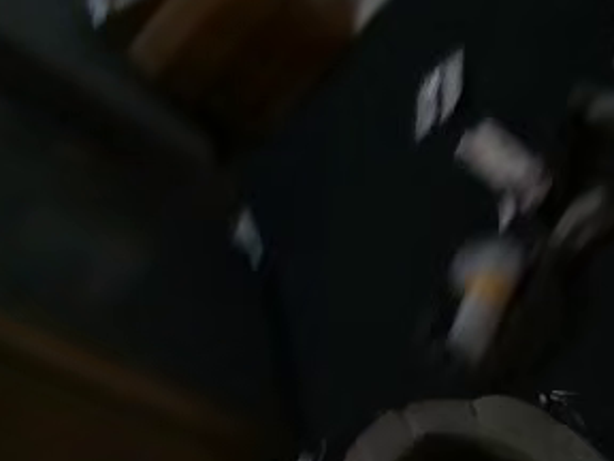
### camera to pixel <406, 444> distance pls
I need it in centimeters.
It's roughly 6.8 centimeters from the lens.

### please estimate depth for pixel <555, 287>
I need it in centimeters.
That's 108.0 centimeters.

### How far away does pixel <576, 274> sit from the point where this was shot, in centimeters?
Approximately 108.2 centimeters.

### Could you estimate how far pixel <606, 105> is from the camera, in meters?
1.155 meters.

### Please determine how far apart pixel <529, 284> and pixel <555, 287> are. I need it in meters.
Best guess: 0.047 meters.

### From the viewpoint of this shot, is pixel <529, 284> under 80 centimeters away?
no

